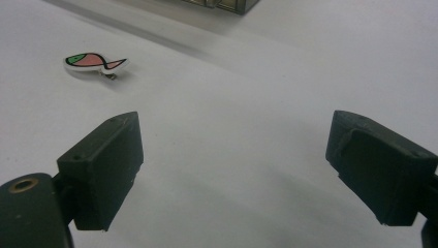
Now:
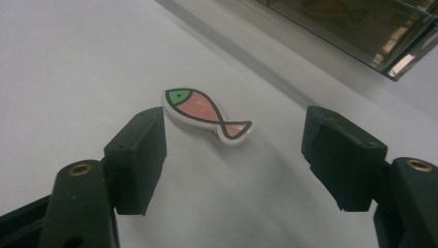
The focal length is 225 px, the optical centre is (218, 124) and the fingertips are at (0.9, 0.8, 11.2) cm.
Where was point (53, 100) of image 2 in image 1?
out of view
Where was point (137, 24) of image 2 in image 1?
[41, 22]
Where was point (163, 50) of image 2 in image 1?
[64, 35]
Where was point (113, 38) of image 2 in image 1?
[20, 35]
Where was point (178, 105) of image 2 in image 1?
[74, 63]
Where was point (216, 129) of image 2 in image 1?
[100, 69]
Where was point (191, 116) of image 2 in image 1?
[83, 65]
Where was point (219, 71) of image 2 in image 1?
[110, 40]
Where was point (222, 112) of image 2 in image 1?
[106, 59]
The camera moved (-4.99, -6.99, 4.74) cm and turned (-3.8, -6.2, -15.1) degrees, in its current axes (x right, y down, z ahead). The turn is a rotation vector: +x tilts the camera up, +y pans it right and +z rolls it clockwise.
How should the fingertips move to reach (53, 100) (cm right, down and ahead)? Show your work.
In image 1: out of view, so can't triangulate
Depth ≈ 12.3 cm
Right of the camera = (x - centre x) · depth / focal length = (53 - 218) · 12.3 / 225 = -9.0 cm
Down from the camera = (y - centre y) · depth / focal length = (100 - 124) · 12.3 / 225 = -1.3 cm
From the fingertips = (right, down, depth) - fingertips = (-9.0, -1.3, 12.3) - (0.9, 0.8, 11.2) = (-9.9, -2.1, 1.1) cm
Would closing now pinch that exact spot? no
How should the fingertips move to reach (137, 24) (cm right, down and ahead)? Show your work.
In image 1: (41, 22)
Lens distortion: small
With the camera's turn undone = (41, 22) rotated by (3.8, 6.2, 15.1) degrees = (104, -27)
Parallax in y = -27 - 24 = -51 px
Pixels from centre = -27 - 124 = -151 px
Depth = (focal length · move down - pixels from centre · move ahead) / parallax = (225 · (-6.99) - (-151) · 4.74) / (-51) = (-1572.75 - (-715.74)) / (-51) = -857.01 / (-51) = 16.8 cm
Right of the camera = (x - centre x) · depth / focal length = (137 - 218) · 16.8 / 225 = -6.0 cm
Down from the camera = (y - centre y) · depth / focal length = (24 - 124) · 16.8 / 225 = -7.5 cm
From the fingertips = (right, down, depth) - fingertips = (-6.0, -7.5, 16.8) - (0.9, 0.8, 11.2) = (-6.9, -8.3, 5.6) cm
Would closing now pinch that exact spot? no
